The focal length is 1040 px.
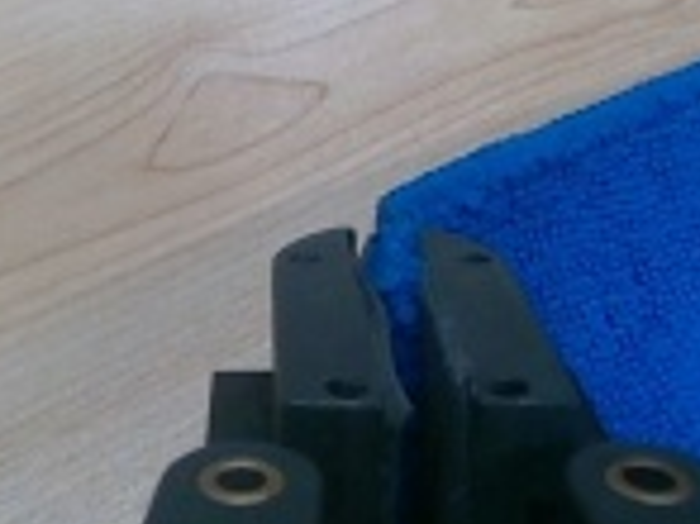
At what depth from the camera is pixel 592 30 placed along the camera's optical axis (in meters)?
0.175

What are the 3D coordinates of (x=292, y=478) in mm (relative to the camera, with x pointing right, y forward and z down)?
(-4, 72, 15)

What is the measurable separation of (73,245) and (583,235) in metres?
0.070

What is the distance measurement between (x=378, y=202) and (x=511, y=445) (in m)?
0.077

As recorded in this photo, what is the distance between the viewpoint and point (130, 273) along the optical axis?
14.2 centimetres

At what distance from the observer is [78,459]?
0.419 feet

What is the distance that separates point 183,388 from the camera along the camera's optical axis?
0.134 m

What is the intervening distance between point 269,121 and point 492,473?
92mm

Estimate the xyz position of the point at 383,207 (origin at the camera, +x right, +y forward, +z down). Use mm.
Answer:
(4, 146, -8)

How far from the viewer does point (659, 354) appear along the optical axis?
0.129 metres

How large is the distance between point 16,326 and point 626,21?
11.1 centimetres

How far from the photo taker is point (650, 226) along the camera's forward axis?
0.475ft

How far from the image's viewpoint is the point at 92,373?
13.4 centimetres

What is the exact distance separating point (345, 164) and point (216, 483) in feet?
0.293

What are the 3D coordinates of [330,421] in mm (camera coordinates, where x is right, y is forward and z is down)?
(-2, 78, 12)

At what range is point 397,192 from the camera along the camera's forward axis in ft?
0.487

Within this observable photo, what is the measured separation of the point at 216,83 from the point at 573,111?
5.6 cm

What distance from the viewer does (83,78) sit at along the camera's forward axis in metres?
0.159
